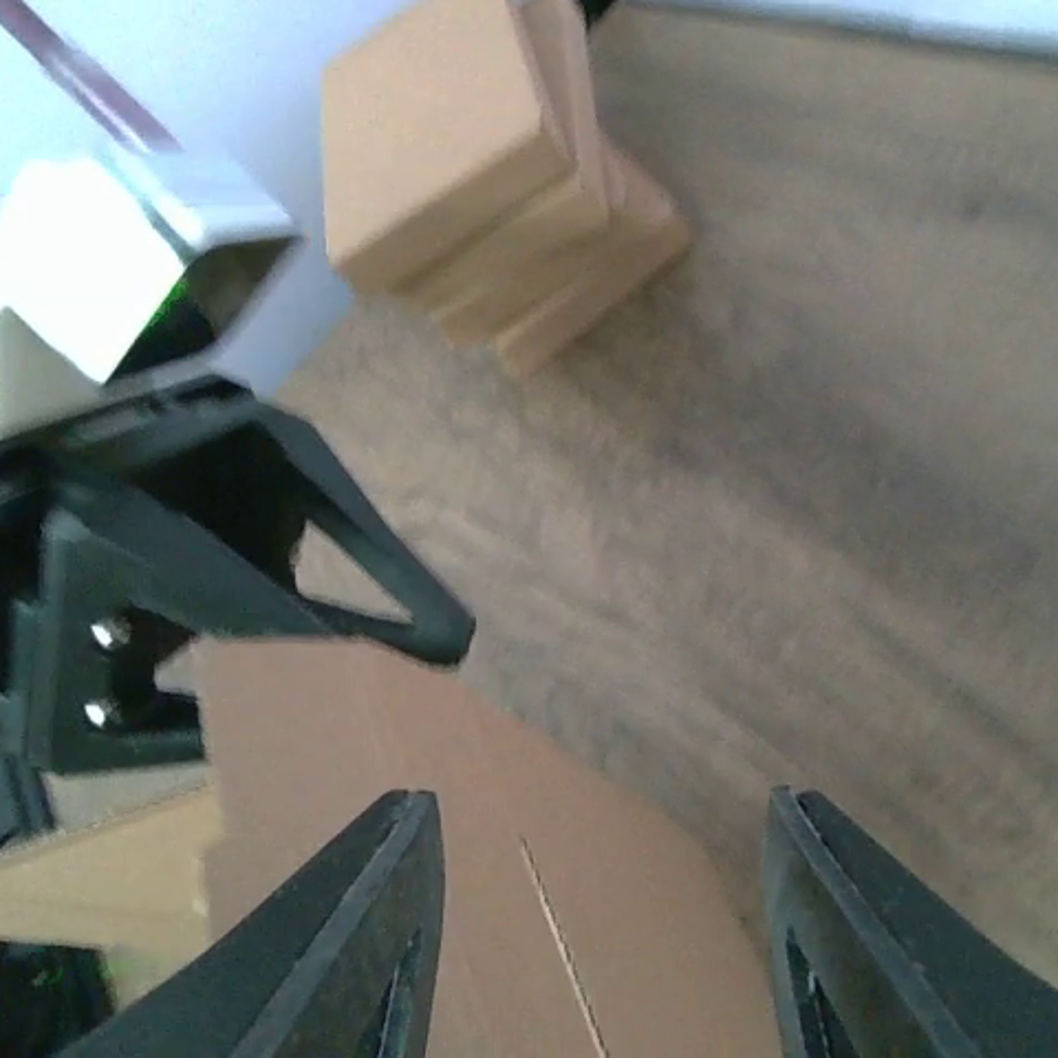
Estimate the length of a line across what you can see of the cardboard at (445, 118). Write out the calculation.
Real span ≈ 13.5 cm
Opposite edges: (325, 198), (535, 59)
Apparent span = sqrt((535 - 325)^2 + (198 - 59)^2) = 252 px
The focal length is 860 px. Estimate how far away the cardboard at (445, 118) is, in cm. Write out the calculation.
Distance from the camera = focal length * real span / apparent span = 860 * 13.5 / 252 = 46.1 cm
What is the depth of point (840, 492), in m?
0.396
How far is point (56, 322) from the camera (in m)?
0.157
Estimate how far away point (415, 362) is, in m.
0.587
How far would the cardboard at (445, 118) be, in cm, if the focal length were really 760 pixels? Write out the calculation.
Distance from the camera = focal length * real span / apparent span = 760 * 13.5 / 252 = 40.7 cm
